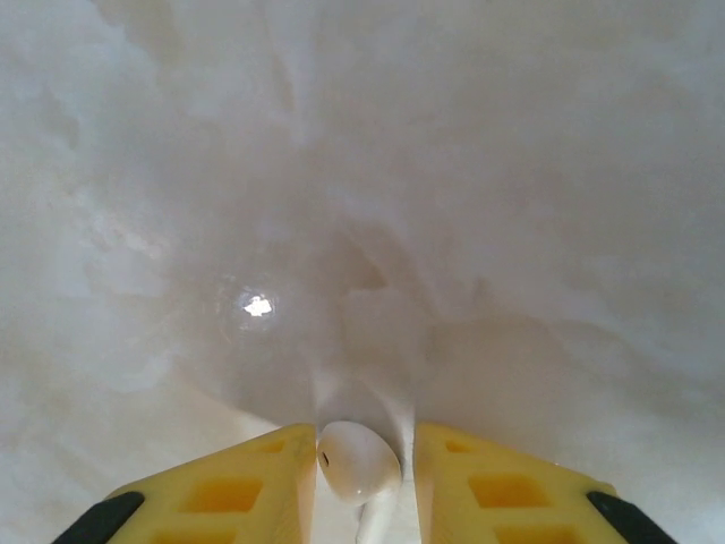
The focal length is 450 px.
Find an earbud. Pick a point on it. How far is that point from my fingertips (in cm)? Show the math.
Where the fingertips would meet: at (365, 445), depth ≈ 9.3 cm
Earbud: at (358, 464), depth ≈ 8.7 cm
Forward = object depth - fingertip depth = 8.7 - 9.3 = -0.6 cm
Right of the fingertips ≈ -0.1 cm
Down from the fingertips ≈ 0.1 cm
Straight-line distance = √(forward² + right² + down²) = √((-0.6)² + (-0.1)² + 0.1²) = 0.6 cm
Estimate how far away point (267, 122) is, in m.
0.08
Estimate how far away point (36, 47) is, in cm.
8.7
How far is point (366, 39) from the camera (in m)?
0.07
